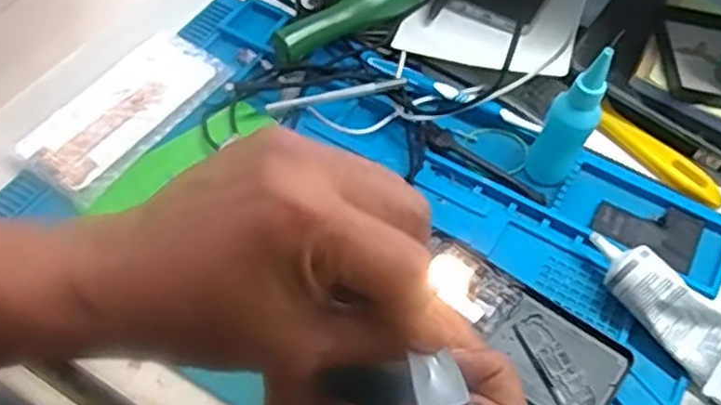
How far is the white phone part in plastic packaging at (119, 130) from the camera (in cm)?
56.6
